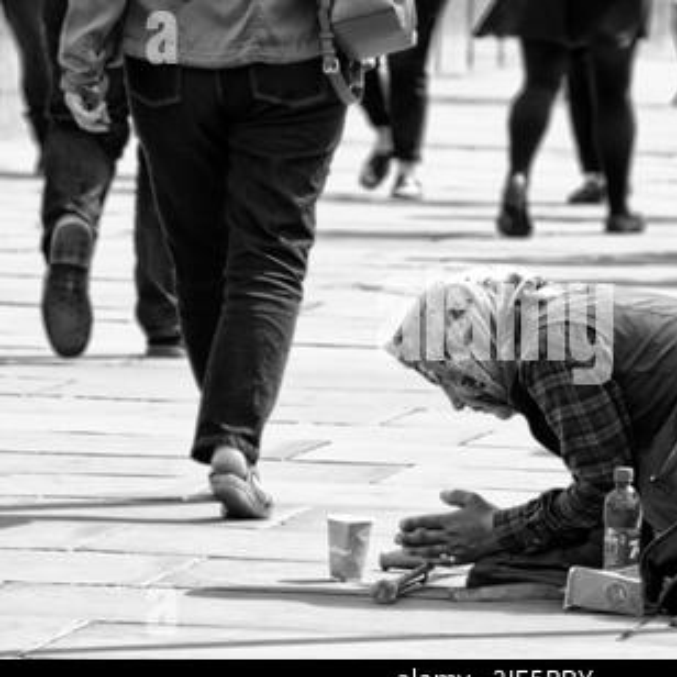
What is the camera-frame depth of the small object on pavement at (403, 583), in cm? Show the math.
Opposite edges: (371, 593), (433, 569)
True size across the view ~ 12.9 cm
Size in pixels = sqrt((433 - 371)**2 + (593 - 569)**2) = 66 px
Focal length ~ 5830 px
Depth = focal length * true size / size in pixels = 5830 * 12.9 / 66 = 1139.5 cm
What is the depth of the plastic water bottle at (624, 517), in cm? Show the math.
Opposite edges: (623, 466), (621, 569)
True size across the view ~ 19.6 cm
Size in pixels = sqrt((623 - 621)**2 + (569 - 466)**2) = 103 px
Depth = focal length * true size / size in pixels = 5830 * 19.6 / 103 = 1109.4 cm
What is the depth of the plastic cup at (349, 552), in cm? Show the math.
Opposite edges: (349, 516), (349, 582)
True size across the view ~ 13.2 cm
Size in pixels = 582 - 516 = 66 px
Depth = focal length * true size / size in pixels = 5830 * 13.2 / 66 = 1166.0 cm
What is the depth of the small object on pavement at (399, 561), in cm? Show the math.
Opposite edges: (378, 562), (424, 559)
True size across the view ~ 9.2 cm
Size in pixels = sqrt((424 - 378)**2 + (562 - 559)**2) = 46 px
Depth = focal length * true size / size in pixels = 5830 * 9.2 / 46 = 1166.0 cm
